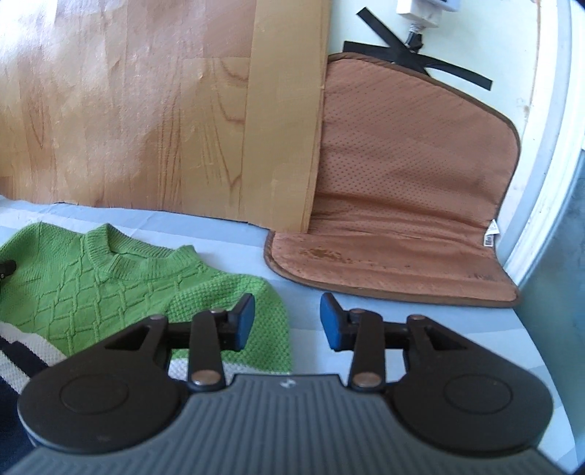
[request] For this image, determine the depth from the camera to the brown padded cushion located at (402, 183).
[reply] 34.0 centimeters
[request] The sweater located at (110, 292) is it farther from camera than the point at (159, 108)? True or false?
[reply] false
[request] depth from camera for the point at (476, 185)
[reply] 33.6 centimeters
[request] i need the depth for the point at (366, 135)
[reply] 31.0 centimeters
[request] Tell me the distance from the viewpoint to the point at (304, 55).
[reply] 26.4 centimeters
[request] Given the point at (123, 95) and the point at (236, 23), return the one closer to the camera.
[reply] the point at (236, 23)
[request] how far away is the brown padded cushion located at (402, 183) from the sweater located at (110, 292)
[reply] 37.0 centimeters
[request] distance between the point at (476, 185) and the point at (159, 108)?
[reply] 47.1 centimeters
